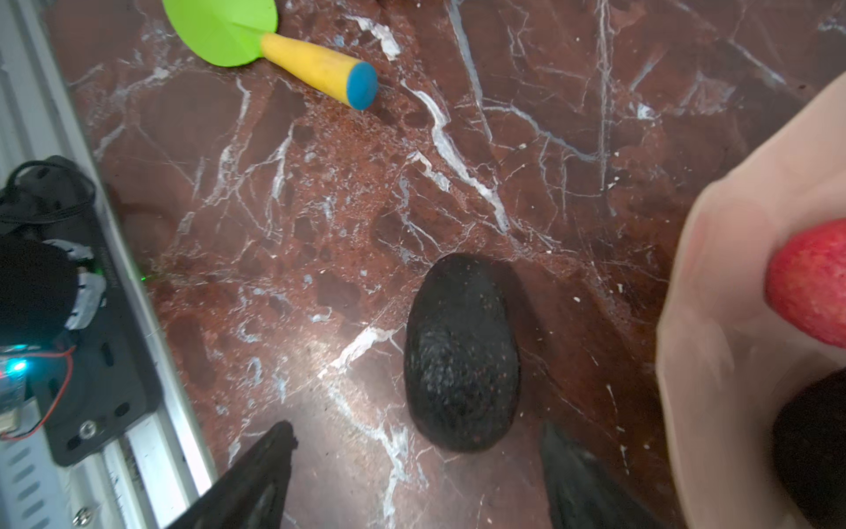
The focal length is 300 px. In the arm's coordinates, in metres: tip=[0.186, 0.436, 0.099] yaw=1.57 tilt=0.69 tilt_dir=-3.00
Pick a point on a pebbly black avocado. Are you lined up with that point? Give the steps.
Pebbly black avocado: at (462, 360)
Where the gripper would land, going straight down: (419, 409)
Error right in the picture: about 0.019 m
Error up in the picture: about 0.020 m
Picture right, in the arm's axes = (cos(yaw), sin(yaw)) = (cos(1.57), sin(1.57)) = (0.001, 1.000)
Picture up, in the arm's axes = (-sin(yaw), cos(yaw)) = (-1.000, 0.001)
Move = error right * picture right + error up * picture up = 0.019 * (0.001, 1.000) + 0.020 * (-1.000, 0.001) = (-0.020, 0.019) m
Target = tip + move = (0.186, 0.436) + (-0.020, 0.019) = (0.166, 0.455) m
Distance to move = sqrt((-0.020)^2 + 0.019^2) = 0.028 m
Lined up (within 0.02 m)? 0.028 >= 0.02, so no
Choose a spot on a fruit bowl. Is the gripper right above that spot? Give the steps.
Fruit bowl: at (736, 360)
Where the gripper would land, going straight down: (419, 409)
Error right in the picture: about 0.164 m
Error up in the picture: about 0.016 m
Picture right, in the arm's axes = (cos(yaw), sin(yaw)) = (cos(1.57), sin(1.57)) = (0.001, 1.000)
Picture up, in the arm's axes = (-sin(yaw), cos(yaw)) = (-1.000, 0.001)
Move = error right * picture right + error up * picture up = 0.164 * (0.001, 1.000) + 0.016 * (-1.000, 0.001) = (-0.016, 0.164) m
Target = tip + move = (0.186, 0.436) + (-0.016, 0.164) = (0.170, 0.600) m
Distance to move = sqrt((-0.016)^2 + 0.164^2) = 0.165 m
Lined up (within 0.02 m)? 0.165 >= 0.02, so no
